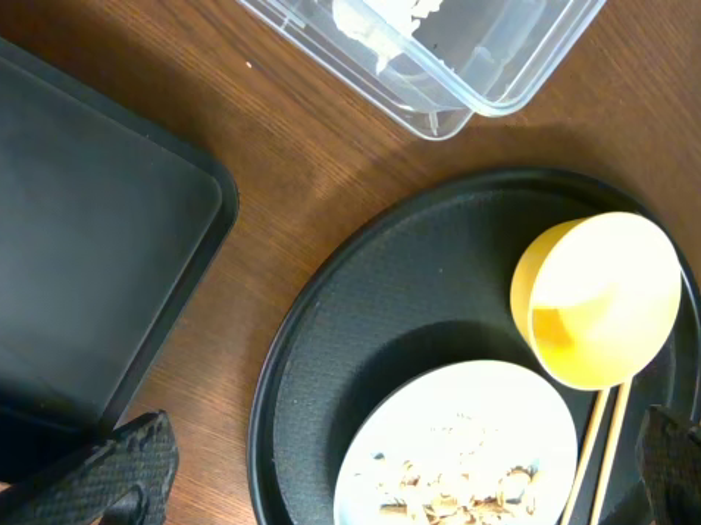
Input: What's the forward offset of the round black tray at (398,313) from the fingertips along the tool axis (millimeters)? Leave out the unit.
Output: 203
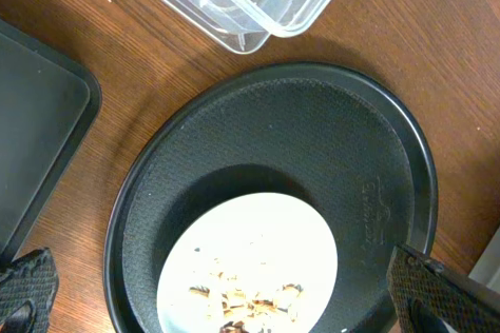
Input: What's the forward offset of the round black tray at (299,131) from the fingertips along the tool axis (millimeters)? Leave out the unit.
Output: 238
